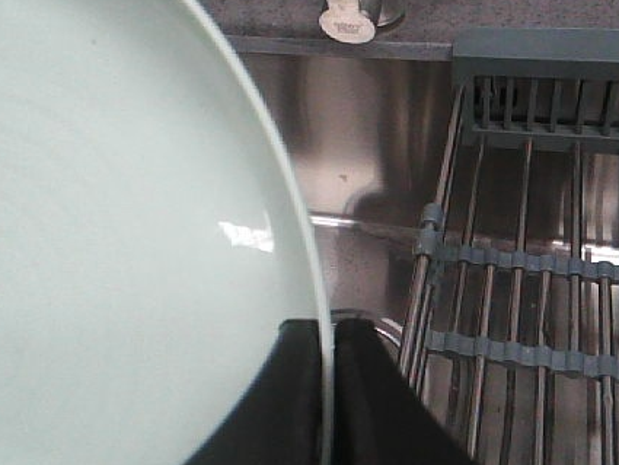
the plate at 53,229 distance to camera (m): 0.17
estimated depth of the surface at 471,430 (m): 0.40
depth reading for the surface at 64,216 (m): 0.17
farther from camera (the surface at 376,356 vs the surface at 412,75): surface at 412,75
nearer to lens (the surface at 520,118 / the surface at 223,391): surface at 223,391
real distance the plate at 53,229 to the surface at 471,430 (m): 0.29
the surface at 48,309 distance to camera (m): 0.17
